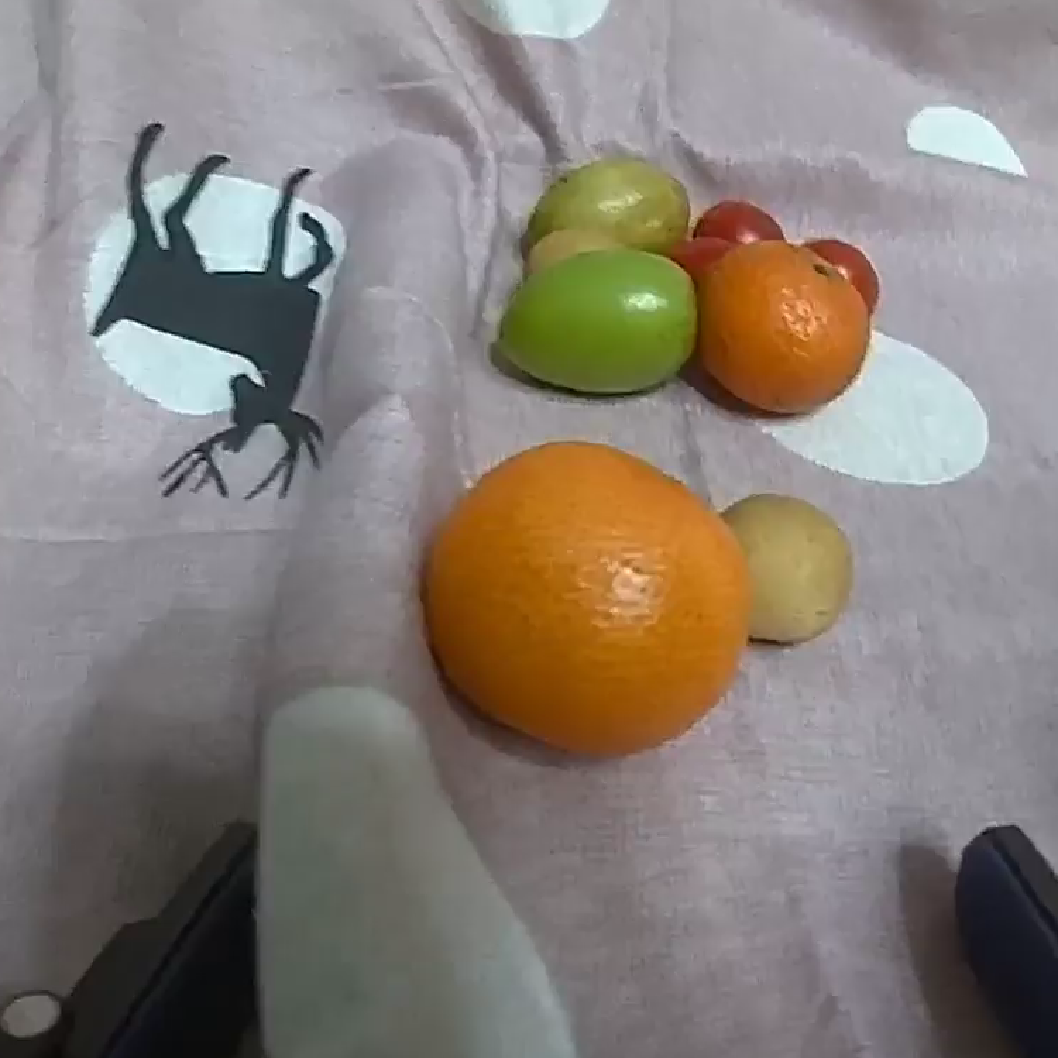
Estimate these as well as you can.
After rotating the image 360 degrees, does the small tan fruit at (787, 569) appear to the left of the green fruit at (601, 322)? No.
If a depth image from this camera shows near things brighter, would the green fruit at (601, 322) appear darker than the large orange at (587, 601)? Yes.
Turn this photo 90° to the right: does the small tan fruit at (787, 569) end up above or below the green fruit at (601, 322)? Below.
